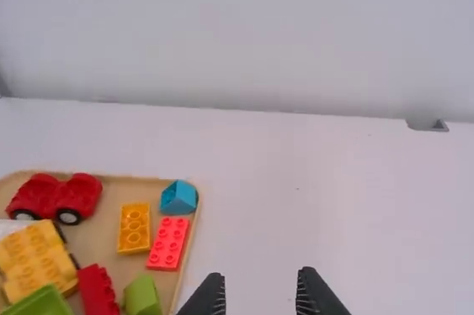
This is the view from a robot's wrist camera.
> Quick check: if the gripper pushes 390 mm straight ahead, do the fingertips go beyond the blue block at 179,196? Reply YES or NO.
YES
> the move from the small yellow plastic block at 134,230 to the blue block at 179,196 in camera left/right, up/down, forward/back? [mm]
42 right / 34 up / 28 forward
